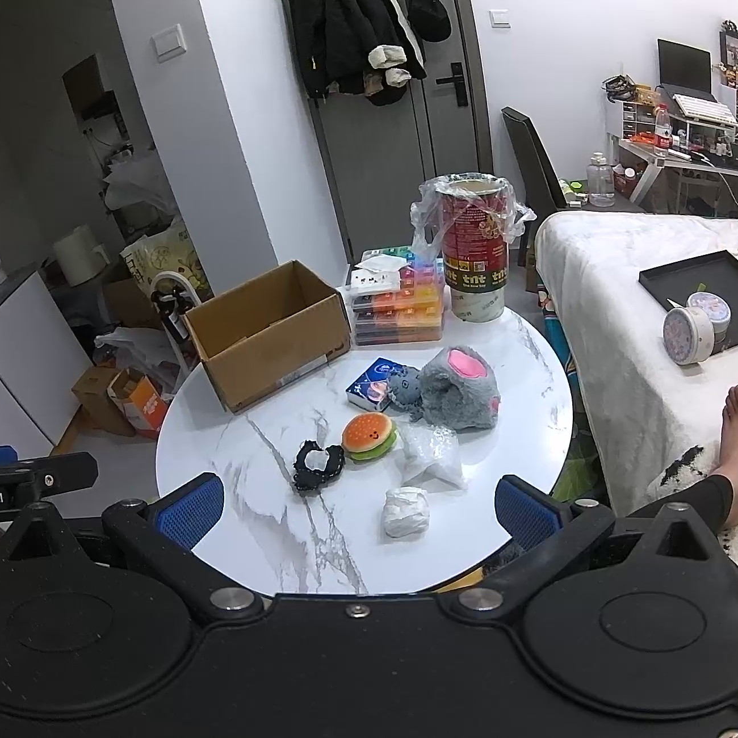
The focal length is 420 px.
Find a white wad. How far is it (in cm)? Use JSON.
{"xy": [406, 511], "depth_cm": 38.4}
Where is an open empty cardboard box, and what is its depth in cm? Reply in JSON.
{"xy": [269, 332], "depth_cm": 53.6}
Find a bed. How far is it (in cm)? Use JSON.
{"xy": [658, 318], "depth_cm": 90.1}
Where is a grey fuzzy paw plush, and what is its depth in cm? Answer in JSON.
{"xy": [462, 386], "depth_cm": 43.9}
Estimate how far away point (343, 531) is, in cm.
41.2
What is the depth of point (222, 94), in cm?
87.2
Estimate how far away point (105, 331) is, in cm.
183.2
